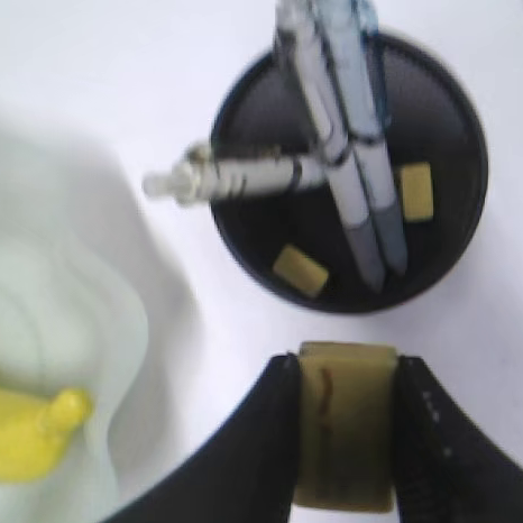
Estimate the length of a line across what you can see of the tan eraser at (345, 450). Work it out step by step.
True span ≈ 3.4 cm
Edges: (343, 511), (350, 343)
Span in pixels = √((350 − 343)² + (511 − 343)²) = 168 px
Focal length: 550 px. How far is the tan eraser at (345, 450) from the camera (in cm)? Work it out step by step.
Depth = focal length × true span ÷ span in pixels = 550 × 3.4 ÷ 168 = 11.1 cm
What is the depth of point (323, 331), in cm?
25.9
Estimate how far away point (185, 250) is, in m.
0.263
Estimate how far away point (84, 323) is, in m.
0.249
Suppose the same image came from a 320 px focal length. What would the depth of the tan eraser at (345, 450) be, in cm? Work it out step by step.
Depth = focal length × true span ÷ span in pixels = 320 × 3.4 ÷ 168 = 6.5 cm
